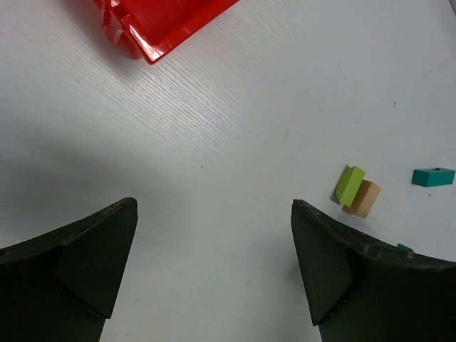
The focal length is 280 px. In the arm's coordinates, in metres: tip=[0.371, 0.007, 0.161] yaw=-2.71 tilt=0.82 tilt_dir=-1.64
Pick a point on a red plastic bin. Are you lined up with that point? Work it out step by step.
Red plastic bin: pixel (147, 40)
Spot straight below the gripper: (151, 165)
Offset right in the picture ≈ -0.016 m
Offset up in the picture ≈ 0.096 m
Picture right, in the arm's axes = (cos(yaw), sin(yaw)) = (cos(-2.71), sin(-2.71)) = (-0.908, -0.418)
Picture up, in the arm's axes = (-sin(yaw), cos(yaw)) = (0.418, -0.908)
Move = offset right × picture right + offset up × picture up = -0.016 × (-0.908, -0.418) + 0.096 × (0.418, -0.908) = (0.055, -0.080) m
Target = tip + move = (0.371, 0.007) + (0.055, -0.080) = (0.426, -0.073) m
Distance to move = √(0.055² + (-0.080)²) = 0.097 m
Lined up (within 0.02 m)? 0.097 ≥ 0.02, so no
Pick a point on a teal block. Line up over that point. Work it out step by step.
Teal block: pixel (425, 177)
Spot straight below the gripper: (151, 165)
Offset right in the picture ≈ 0.428 m
Offset up in the picture ≈ -0.045 m
Picture right, in the arm's axes = (cos(yaw), sin(yaw)) = (cos(-2.71), sin(-2.71)) = (-0.908, -0.418)
Picture up, in the arm's axes = (-sin(yaw), cos(yaw)) = (0.418, -0.908)
Move = offset right × picture right + offset up × picture up = 0.428 × (-0.908, -0.418) + (-0.045) × (0.418, -0.908) = (-0.407, -0.138) m
Target = tip + move = (0.371, 0.007) + (-0.407, -0.138) = (-0.036, -0.131) m
Distance to move = √((-0.407)² + (-0.138)²) = 0.430 m
Lined up before the move (within 0.02 m)? 0.430 ≥ 0.02, so no
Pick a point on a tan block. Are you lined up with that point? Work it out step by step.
Tan block: pixel (368, 192)
Spot straight below the gripper: (151, 165)
Offset right in the picture ≈ 0.290 m
Offset up in the picture ≈ -0.054 m
Picture right, in the arm's axes = (cos(yaw), sin(yaw)) = (cos(-2.71), sin(-2.71)) = (-0.908, -0.418)
Picture up, in the arm's axes = (-sin(yaw), cos(yaw)) = (0.418, -0.908)
Move = offset right × picture right + offset up × picture up = 0.290 × (-0.908, -0.418) + (-0.054) × (0.418, -0.908) = (-0.286, -0.072) m
Target = tip + move = (0.371, 0.007) + (-0.286, -0.072) = (0.085, -0.065) m
Distance to move = √((-0.286)² + (-0.072)²) = 0.295 m
Lined up (within 0.02 m)? 0.295 ≥ 0.02, so no
